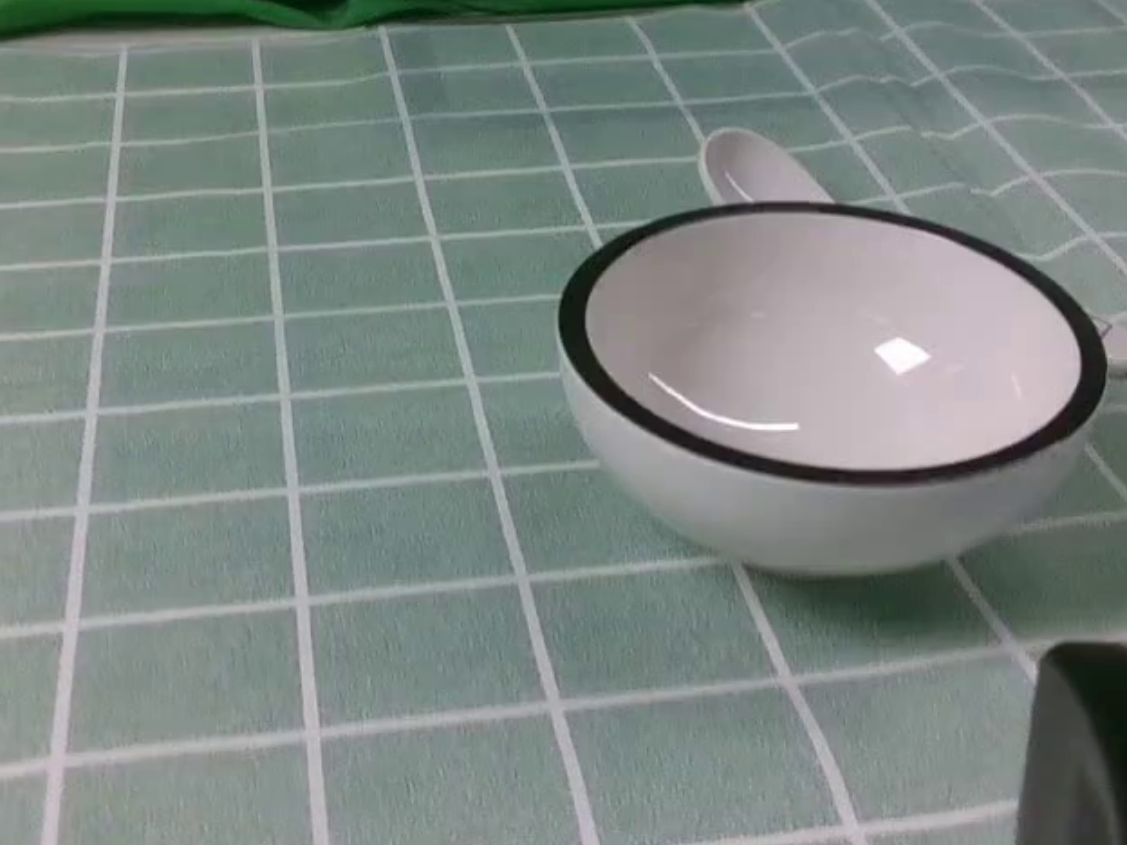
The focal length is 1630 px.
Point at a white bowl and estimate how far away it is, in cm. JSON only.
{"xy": [829, 367], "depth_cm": 37.6}
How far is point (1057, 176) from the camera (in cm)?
51.1
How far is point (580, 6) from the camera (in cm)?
62.9
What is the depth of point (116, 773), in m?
0.31
